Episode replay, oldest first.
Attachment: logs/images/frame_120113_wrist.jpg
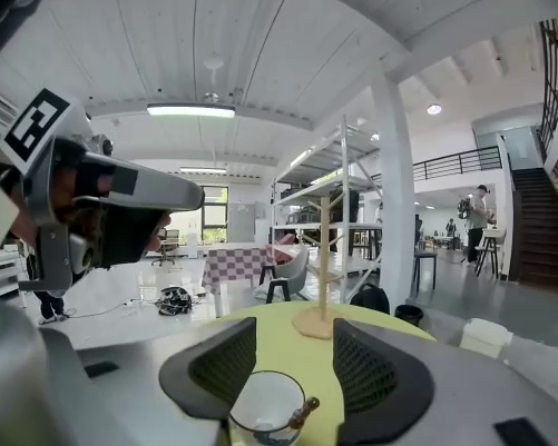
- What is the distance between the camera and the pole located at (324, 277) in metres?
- 0.40 m
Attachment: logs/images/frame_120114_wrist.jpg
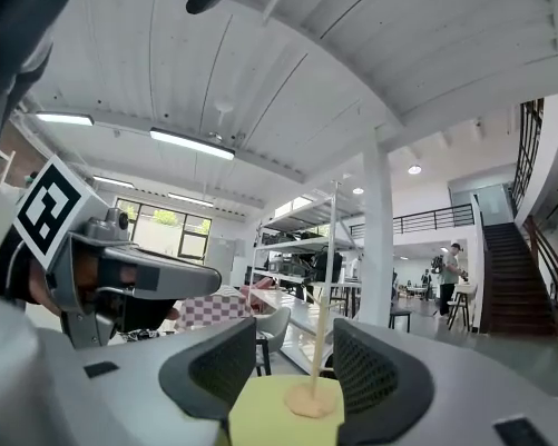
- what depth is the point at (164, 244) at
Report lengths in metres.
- 4.96 m
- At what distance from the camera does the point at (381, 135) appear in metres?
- 1.66 m
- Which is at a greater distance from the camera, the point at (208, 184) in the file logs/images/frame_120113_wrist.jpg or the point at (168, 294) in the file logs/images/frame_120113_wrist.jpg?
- the point at (208, 184) in the file logs/images/frame_120113_wrist.jpg
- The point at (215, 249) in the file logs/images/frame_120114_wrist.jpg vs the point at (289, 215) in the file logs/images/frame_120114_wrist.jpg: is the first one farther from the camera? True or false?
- true
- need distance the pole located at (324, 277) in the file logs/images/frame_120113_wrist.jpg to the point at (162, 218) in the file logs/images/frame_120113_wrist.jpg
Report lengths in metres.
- 0.37 m
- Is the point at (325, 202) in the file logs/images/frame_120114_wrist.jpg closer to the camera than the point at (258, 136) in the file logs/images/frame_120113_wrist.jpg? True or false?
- true
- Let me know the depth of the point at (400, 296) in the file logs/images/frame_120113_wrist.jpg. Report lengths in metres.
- 1.26 m
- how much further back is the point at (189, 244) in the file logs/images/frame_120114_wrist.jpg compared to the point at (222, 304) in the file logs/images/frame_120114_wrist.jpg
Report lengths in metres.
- 3.65 m
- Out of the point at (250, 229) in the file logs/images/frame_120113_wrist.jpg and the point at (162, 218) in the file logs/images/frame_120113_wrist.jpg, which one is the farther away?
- the point at (250, 229) in the file logs/images/frame_120113_wrist.jpg
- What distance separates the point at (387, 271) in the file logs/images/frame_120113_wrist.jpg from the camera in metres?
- 1.35 m
